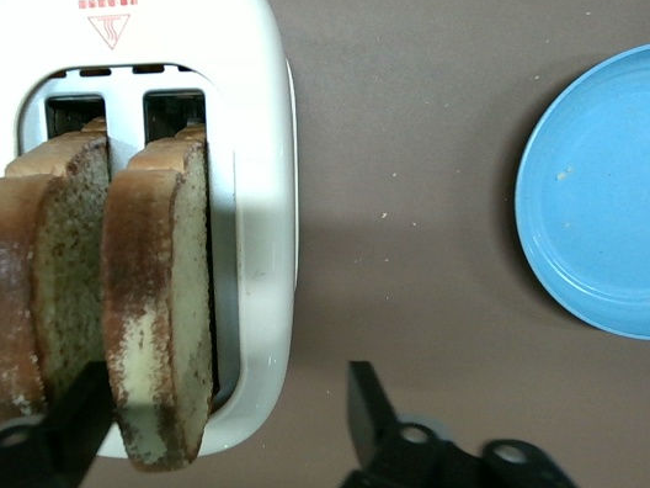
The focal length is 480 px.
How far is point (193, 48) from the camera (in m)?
0.186
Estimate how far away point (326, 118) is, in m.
0.344
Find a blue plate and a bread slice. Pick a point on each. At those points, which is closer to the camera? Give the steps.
Blue plate: pixel (582, 185), depth ≈ 33.0 cm
Bread slice: pixel (155, 275), depth ≈ 12.4 cm
Comparison: 12.4 < 33.0
Answer: bread slice
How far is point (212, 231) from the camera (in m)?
0.197
